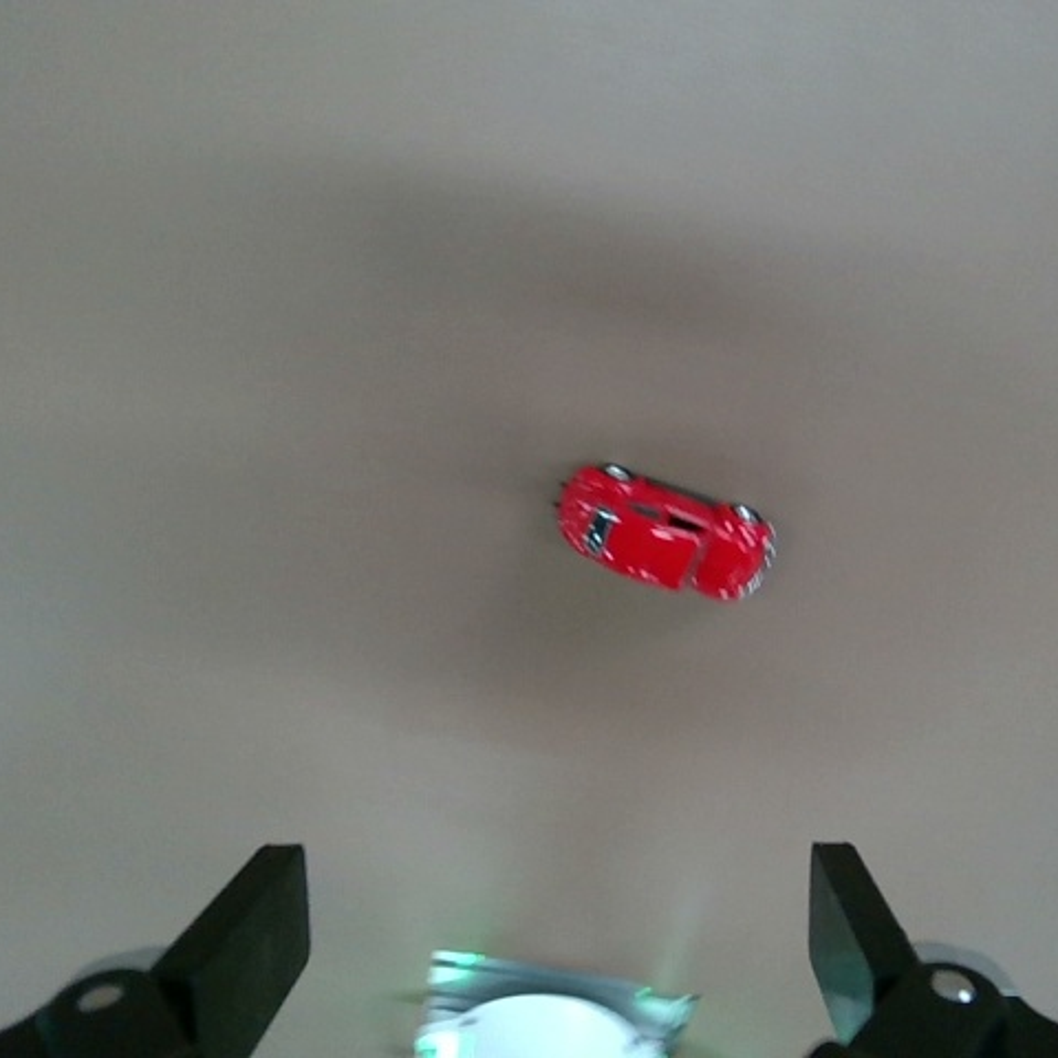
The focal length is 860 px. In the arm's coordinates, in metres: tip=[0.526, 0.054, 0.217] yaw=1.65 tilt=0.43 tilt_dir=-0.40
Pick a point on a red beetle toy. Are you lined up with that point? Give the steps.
Red beetle toy: pixel (666, 532)
Where the gripper would land: (693, 458)
Gap right in the image ≈ -0.007 m
Gap up in the image ≈ -0.022 m
Image right, in the arm's axes = (cos(yaw), sin(yaw)) = (cos(1.65), sin(1.65)) = (-0.079, 0.997)
Image up, in the arm's axes = (-sin(yaw), cos(yaw)) = (-0.997, -0.079)
Move = gap right * image right + gap up * image up = -0.007 * (-0.079, 0.997) + (-0.022) * (-0.997, -0.079) = (0.022, -0.005) m
Goal = tip + move = (0.526, 0.054) + (0.022, -0.005) = (0.548, 0.049) m
Distance to move = sqrt(0.022^2 + (-0.005)^2) = 0.023 m
Lined up (within 0.02 m)? 0.023 >= 0.02, so no
